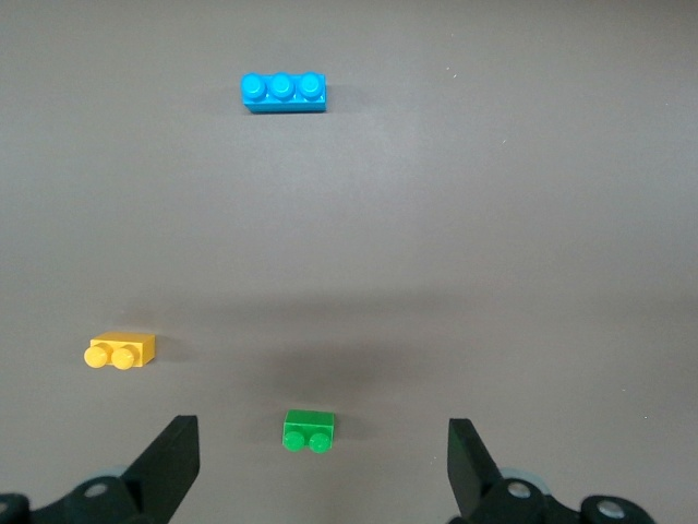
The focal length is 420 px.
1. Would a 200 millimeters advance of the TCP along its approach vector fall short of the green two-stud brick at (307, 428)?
yes
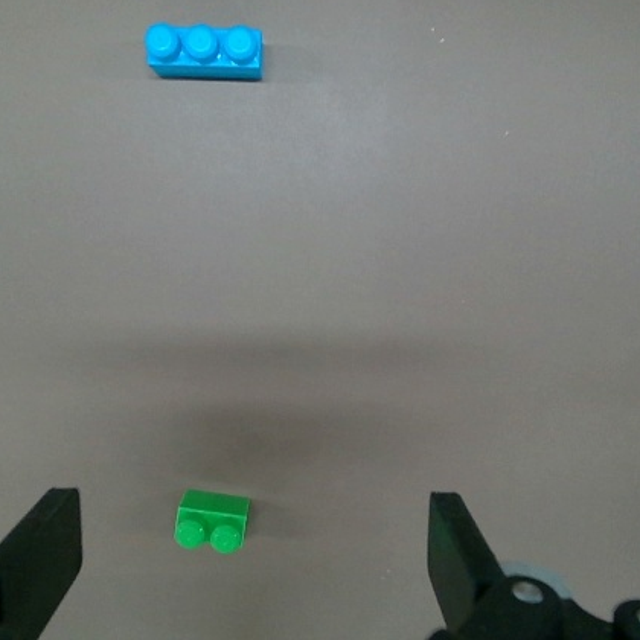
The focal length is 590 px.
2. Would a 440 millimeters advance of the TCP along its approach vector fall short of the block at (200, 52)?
no
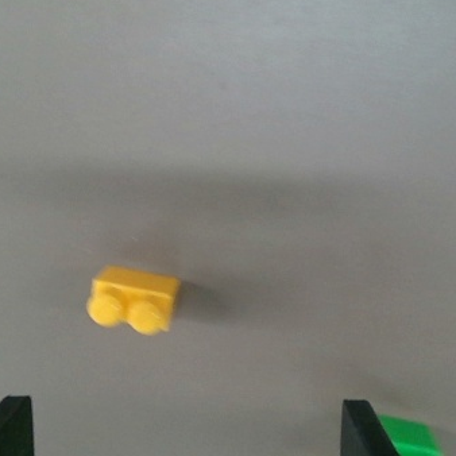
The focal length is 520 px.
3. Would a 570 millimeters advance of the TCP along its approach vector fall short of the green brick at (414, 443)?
no
